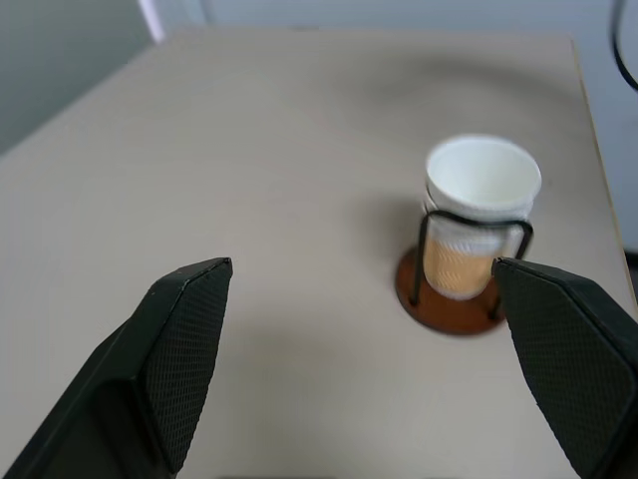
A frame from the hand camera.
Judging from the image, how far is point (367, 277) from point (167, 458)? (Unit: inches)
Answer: 11.5
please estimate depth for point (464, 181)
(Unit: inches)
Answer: 10.9
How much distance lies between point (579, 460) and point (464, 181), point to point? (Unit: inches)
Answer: 9.1
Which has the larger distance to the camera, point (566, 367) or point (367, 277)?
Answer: point (367, 277)
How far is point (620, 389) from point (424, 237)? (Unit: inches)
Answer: 8.2
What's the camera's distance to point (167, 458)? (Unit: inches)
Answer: 2.6
